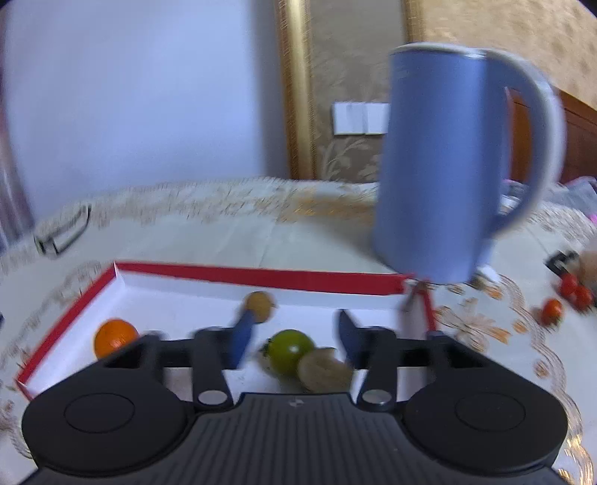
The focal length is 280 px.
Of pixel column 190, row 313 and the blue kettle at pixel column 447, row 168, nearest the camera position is the blue kettle at pixel column 447, row 168.
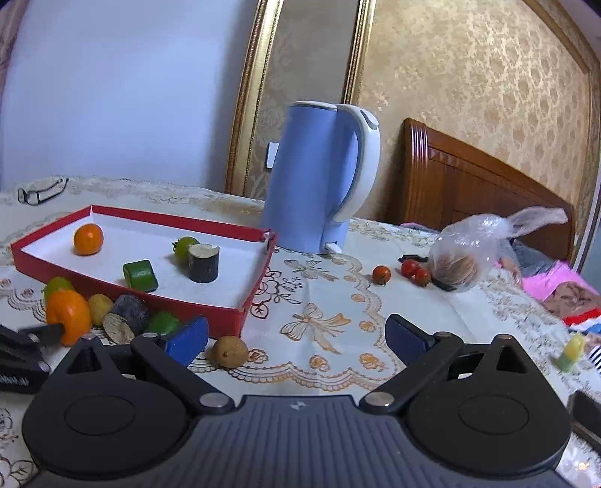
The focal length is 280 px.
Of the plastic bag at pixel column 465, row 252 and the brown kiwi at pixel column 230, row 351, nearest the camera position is the brown kiwi.
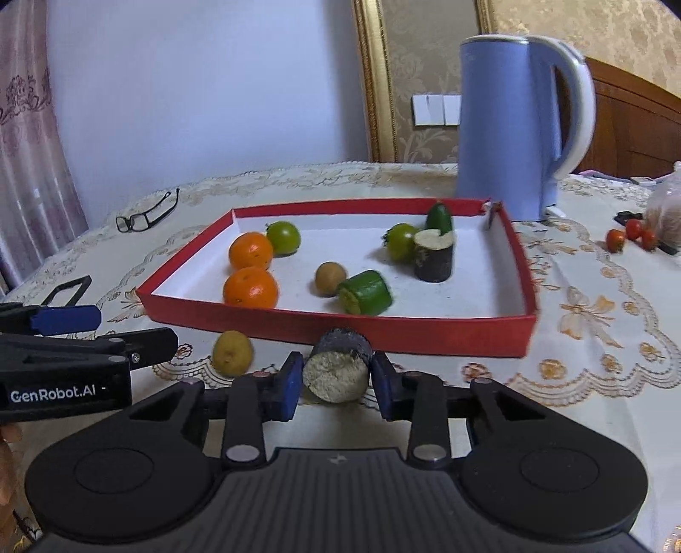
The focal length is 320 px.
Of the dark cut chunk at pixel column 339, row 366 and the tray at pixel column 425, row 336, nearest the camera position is the dark cut chunk.
